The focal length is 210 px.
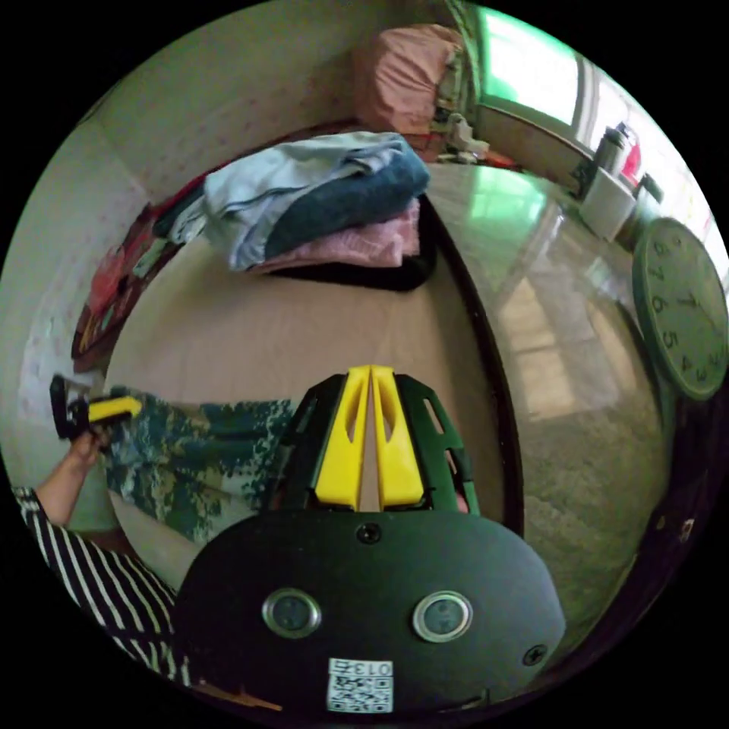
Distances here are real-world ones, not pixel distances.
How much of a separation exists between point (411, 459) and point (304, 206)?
30.1cm

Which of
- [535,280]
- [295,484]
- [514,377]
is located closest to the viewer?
[295,484]

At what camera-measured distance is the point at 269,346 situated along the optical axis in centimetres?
31.2

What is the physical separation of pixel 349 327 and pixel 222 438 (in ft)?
0.854

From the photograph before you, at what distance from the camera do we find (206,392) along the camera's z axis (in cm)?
30.5

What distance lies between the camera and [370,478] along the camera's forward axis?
242mm

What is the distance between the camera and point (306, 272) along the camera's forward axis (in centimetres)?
33.5

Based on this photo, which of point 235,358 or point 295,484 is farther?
point 235,358

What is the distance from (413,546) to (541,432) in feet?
0.744

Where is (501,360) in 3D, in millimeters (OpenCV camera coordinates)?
(151, -12, 208)

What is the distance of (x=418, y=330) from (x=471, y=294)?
8.9 centimetres

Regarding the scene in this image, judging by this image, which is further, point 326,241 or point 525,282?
point 326,241

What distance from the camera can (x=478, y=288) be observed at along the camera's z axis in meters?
0.237

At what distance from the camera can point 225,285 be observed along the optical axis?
37.5 centimetres

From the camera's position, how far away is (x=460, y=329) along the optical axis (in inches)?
11.12

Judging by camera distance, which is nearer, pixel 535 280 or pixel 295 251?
pixel 535 280

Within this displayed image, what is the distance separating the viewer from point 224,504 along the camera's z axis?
0.243 m

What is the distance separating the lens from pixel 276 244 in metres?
0.259

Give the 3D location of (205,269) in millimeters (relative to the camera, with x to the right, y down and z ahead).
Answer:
(-409, -259, 412)

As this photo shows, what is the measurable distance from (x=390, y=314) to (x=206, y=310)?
0.381m

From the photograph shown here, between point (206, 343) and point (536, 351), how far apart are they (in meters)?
0.528

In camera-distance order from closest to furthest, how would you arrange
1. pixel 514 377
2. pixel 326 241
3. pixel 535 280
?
pixel 514 377, pixel 535 280, pixel 326 241

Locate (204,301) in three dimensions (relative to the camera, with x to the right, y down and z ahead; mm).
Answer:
(-355, -154, 373)
